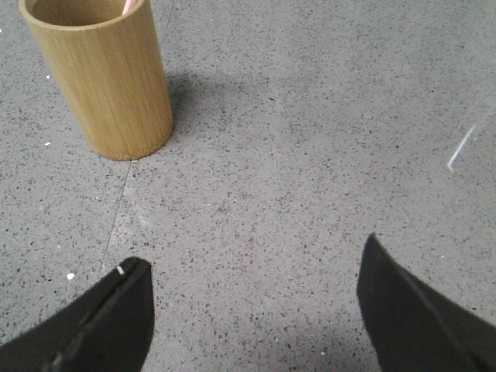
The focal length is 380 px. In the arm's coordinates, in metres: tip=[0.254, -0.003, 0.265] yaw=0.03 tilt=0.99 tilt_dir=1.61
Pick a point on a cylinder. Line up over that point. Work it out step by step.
Cylinder: pixel (101, 52)
Spot straight below the gripper: below the picture
Gap right in the picture ~ -0.095 m
Gap up in the picture ~ 0.169 m
Picture right, in the arm's axes = (cos(yaw), sin(yaw)) = (cos(0.03), sin(0.03)) = (1.000, 0.030)
Picture up, in the arm's axes = (-sin(yaw), cos(yaw)) = (-0.030, 1.000)
Move = gap right * picture right + gap up * picture up = -0.095 * (1.000, 0.030) + 0.169 * (-0.030, 1.000) = (-0.100, 0.166) m
Target = tip + move = (0.254, -0.003) + (-0.100, 0.166) = (0.154, 0.163) m
Distance to move = sqrt((-0.100)**2 + 0.166**2) = 0.194 m
Lined up before the move (within 0.02 m)? 0.194 >= 0.02, so no
